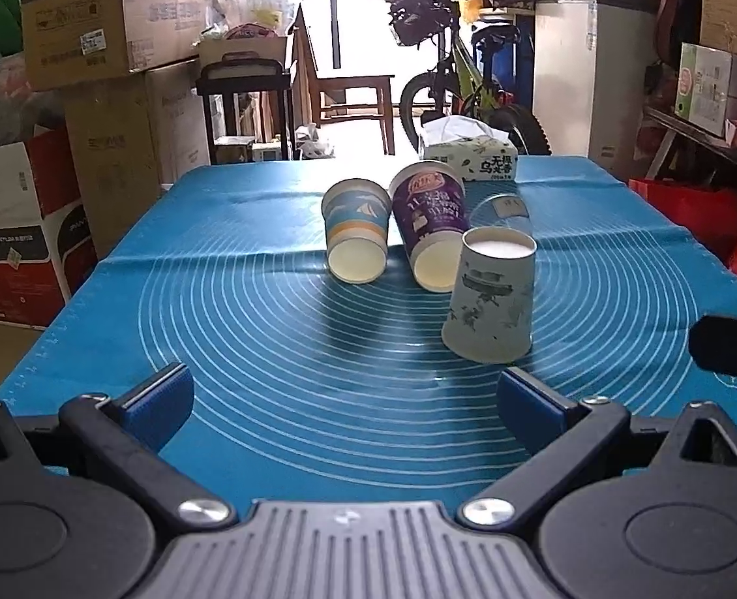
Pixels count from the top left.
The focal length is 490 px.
Which has the larger depth value, the point at (224, 12) or the point at (218, 109)? The point at (218, 109).
What's the range from the camera to the blue mat located at (283, 350) (centimetres)? 34.8 cm.
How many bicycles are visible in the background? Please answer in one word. One
Compared to the point at (300, 333), how much farther from the lens is the point at (411, 117) (centimetres)? 155.4 cm.
Compared to the point at (619, 335), how much farther from the lens is the tissue box located at (469, 154) (centimetres)? 27.5 cm.
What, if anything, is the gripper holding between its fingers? The gripper is not holding anything.
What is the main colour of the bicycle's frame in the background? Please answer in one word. Green
